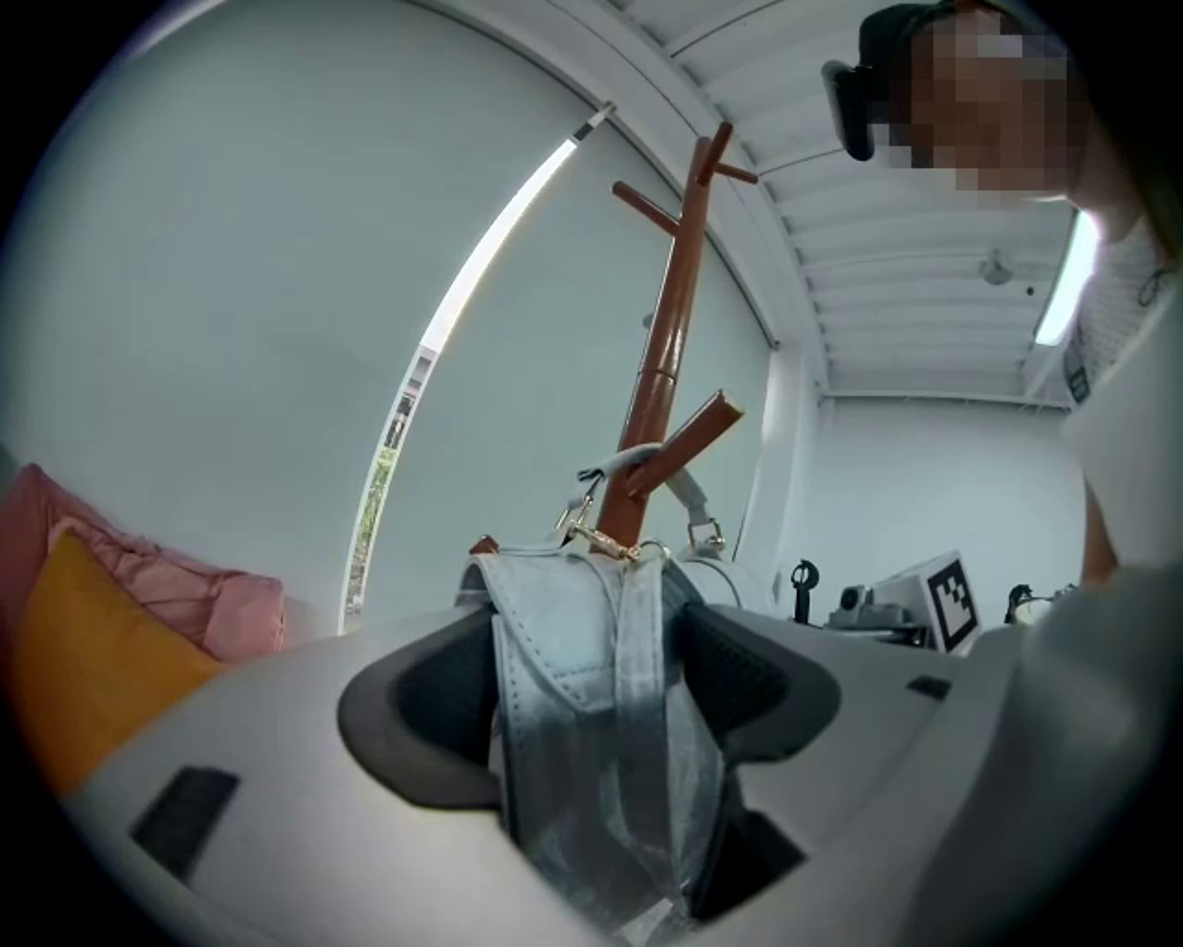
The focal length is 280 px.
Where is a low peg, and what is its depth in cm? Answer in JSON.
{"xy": [679, 439], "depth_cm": 13.0}
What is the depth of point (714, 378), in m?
1.172
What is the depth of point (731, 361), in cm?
128.9
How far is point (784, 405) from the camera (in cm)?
164.9
